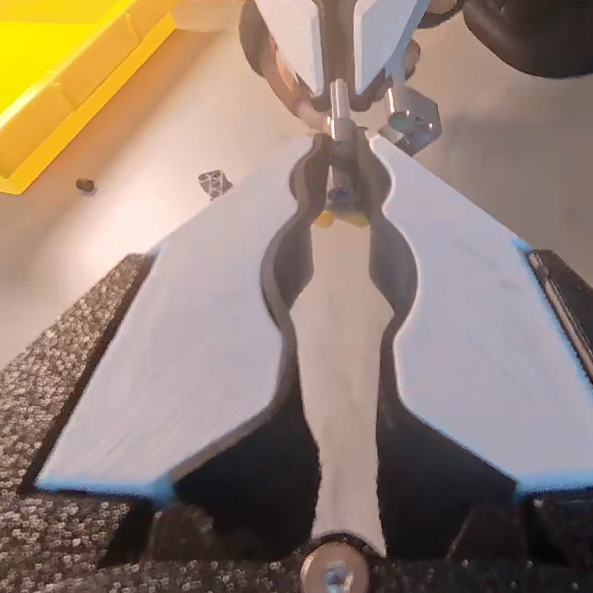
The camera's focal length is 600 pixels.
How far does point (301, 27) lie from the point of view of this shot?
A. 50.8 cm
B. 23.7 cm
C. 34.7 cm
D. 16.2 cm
D
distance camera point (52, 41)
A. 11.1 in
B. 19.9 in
B
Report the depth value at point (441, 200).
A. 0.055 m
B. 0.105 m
B
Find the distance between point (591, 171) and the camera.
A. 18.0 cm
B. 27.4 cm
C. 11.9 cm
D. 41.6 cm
B
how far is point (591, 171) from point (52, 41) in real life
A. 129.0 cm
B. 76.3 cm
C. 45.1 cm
C
